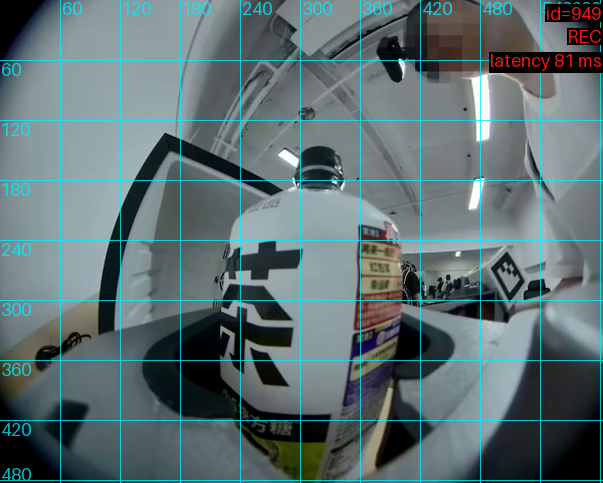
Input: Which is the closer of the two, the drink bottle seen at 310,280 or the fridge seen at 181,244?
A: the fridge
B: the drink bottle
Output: B
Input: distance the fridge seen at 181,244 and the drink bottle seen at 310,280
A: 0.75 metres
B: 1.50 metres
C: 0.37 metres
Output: C
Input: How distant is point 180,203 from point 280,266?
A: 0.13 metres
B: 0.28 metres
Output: B
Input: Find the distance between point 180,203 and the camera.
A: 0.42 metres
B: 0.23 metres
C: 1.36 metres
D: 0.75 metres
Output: B
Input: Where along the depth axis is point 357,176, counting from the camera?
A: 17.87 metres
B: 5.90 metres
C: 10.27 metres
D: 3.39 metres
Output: D
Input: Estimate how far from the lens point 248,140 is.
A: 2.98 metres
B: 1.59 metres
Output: A
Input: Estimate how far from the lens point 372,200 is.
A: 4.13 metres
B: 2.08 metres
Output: A
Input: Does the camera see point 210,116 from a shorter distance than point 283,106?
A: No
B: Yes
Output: B
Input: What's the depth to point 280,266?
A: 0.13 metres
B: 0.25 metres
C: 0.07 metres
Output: C
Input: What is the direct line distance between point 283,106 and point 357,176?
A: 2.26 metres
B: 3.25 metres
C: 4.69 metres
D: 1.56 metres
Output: A
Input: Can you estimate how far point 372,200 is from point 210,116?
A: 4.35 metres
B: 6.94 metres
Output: A
